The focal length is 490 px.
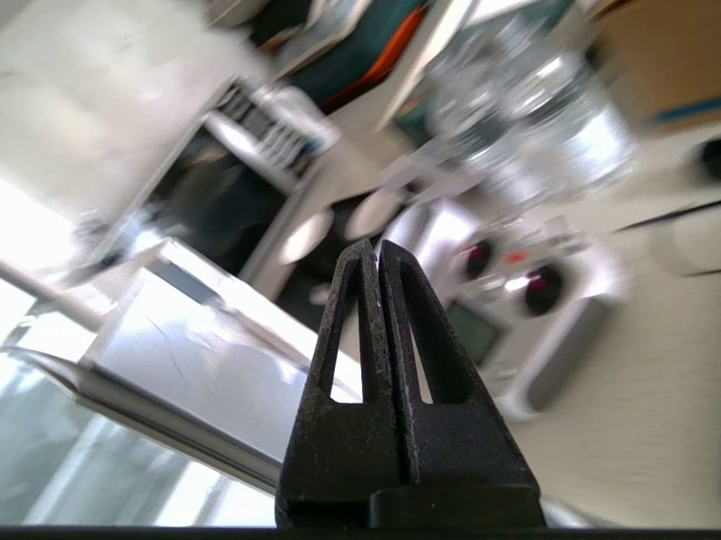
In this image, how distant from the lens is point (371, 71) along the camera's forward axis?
4.278ft

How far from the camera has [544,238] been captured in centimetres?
44.4

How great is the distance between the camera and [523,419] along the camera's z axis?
40.6 cm

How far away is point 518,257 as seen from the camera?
1.482ft

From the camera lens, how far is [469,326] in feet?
1.496

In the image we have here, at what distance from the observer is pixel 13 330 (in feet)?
2.076

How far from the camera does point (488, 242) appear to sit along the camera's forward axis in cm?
49.2

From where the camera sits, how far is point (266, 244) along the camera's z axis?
1098mm

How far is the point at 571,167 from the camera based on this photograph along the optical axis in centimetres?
50.7
